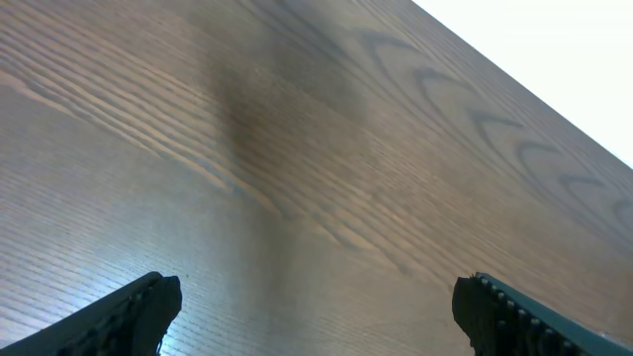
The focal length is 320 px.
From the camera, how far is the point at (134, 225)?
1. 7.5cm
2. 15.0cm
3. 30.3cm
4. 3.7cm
3
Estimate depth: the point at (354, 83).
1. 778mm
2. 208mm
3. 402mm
3
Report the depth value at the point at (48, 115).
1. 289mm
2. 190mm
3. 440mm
1
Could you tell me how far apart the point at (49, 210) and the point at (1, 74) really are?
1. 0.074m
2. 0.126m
2
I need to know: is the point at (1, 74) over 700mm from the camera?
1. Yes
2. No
2
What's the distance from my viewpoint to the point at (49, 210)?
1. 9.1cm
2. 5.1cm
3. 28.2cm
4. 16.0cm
3
